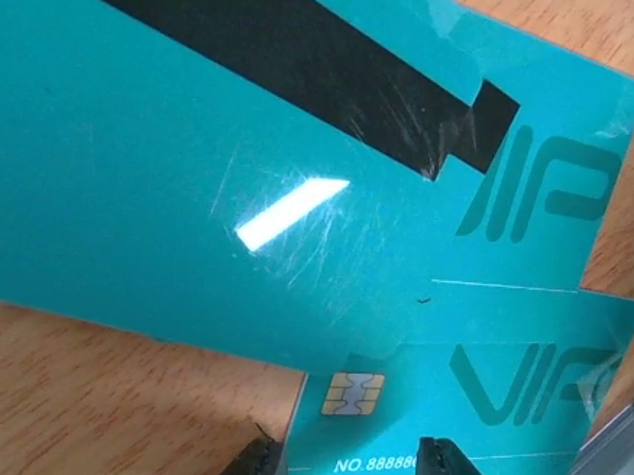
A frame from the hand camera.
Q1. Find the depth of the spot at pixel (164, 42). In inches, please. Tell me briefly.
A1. Its depth is about 2.6 inches.

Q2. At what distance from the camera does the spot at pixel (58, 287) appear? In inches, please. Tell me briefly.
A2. 2.8 inches or so.

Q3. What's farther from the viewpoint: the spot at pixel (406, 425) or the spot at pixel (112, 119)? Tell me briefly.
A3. Probably the spot at pixel (406, 425).

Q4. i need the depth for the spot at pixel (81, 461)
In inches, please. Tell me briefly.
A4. Looks like 3.1 inches.

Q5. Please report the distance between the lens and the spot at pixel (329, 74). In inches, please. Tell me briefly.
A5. It's about 3.0 inches away.

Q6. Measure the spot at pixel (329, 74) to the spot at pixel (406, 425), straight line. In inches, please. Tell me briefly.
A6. About 2.6 inches apart.

